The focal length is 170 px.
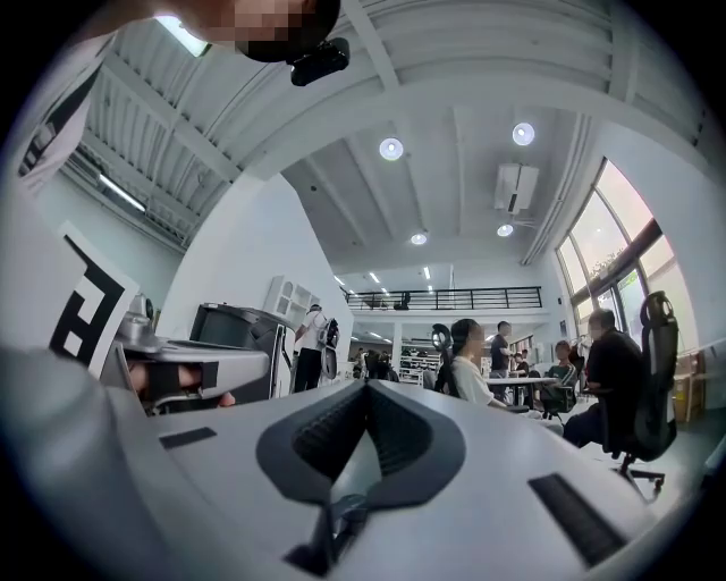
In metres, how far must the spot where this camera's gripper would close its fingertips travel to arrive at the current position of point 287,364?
1.377

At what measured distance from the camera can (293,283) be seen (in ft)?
8.618

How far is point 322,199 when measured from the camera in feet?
17.530

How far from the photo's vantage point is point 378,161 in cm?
421.1

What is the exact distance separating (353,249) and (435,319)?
4.681m

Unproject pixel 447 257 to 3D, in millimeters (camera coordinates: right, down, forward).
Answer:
(3059, -1476, 5942)

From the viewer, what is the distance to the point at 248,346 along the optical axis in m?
0.923

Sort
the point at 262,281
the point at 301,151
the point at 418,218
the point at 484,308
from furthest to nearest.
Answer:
the point at 418,218 > the point at 484,308 > the point at 262,281 > the point at 301,151

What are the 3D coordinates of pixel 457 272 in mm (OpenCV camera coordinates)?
(3410, -875, 5853)

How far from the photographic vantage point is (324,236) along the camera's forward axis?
7.045 m

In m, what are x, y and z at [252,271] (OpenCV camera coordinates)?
(-1.588, -0.349, 2.139)

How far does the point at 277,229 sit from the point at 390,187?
410.0cm

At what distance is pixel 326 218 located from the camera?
6.154 metres

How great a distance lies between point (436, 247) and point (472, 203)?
208.6cm

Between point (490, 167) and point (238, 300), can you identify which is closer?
point (238, 300)

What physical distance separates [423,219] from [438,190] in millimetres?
1246

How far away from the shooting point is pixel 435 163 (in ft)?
12.722

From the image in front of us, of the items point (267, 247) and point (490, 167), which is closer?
point (267, 247)

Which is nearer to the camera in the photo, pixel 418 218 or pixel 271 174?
pixel 271 174

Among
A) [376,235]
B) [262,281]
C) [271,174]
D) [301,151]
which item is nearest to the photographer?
[301,151]

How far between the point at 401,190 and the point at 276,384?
5.913 m

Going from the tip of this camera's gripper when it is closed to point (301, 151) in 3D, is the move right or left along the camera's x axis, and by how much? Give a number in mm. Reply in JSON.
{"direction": "left", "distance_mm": 529}

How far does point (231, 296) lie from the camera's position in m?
1.848

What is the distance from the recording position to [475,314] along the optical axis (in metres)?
4.972

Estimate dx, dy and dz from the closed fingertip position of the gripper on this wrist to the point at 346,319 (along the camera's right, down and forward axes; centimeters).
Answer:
(-50.0, 56.3, 443.5)

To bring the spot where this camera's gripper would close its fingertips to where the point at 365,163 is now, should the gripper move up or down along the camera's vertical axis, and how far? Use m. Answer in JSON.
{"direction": "up", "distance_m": 3.958}

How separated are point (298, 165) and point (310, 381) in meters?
5.602
